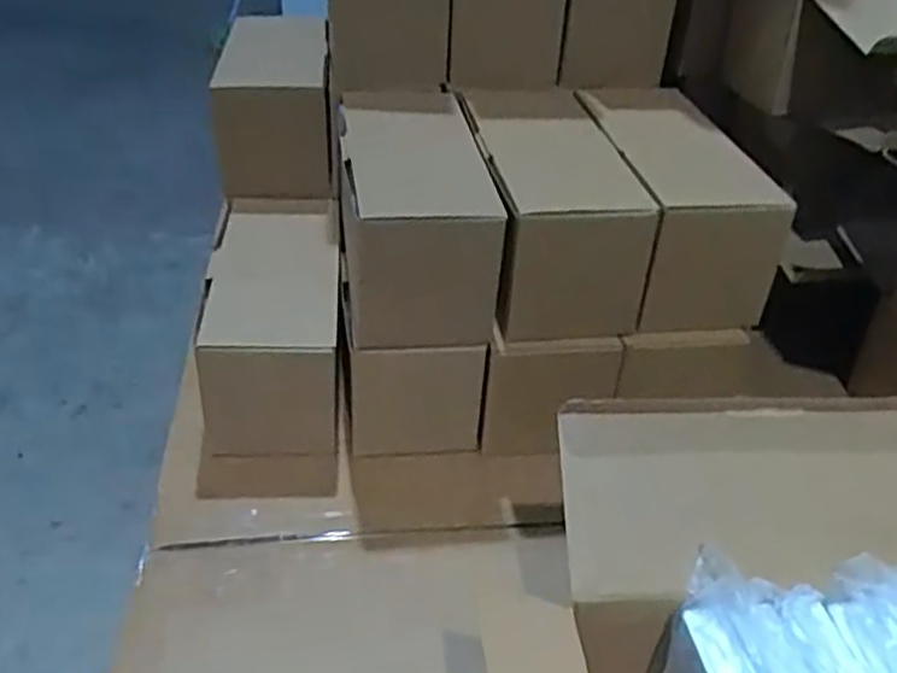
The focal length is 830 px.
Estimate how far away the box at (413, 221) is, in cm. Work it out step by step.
Edges: (423, 93), (423, 346)
Physical size ≈ 17.8 cm
Apparent size = 346 − 93 = 253 px
Distance from the camera = focal length × physical size ÷ apparent size = 830 × 17.8 ÷ 253 = 58.4 cm
